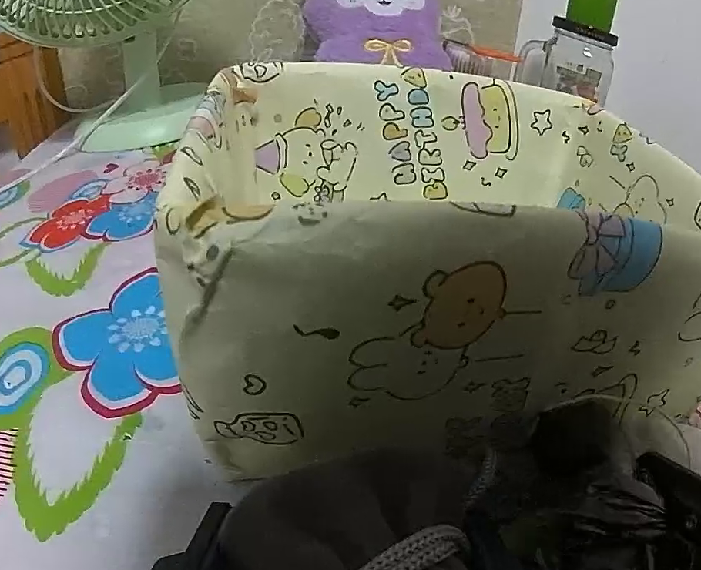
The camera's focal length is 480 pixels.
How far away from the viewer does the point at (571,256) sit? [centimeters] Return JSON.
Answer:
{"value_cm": 9.4}
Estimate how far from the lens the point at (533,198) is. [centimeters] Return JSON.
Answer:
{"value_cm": 25.4}
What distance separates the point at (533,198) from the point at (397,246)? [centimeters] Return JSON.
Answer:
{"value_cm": 19.8}
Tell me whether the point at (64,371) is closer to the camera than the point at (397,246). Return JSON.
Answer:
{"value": false}
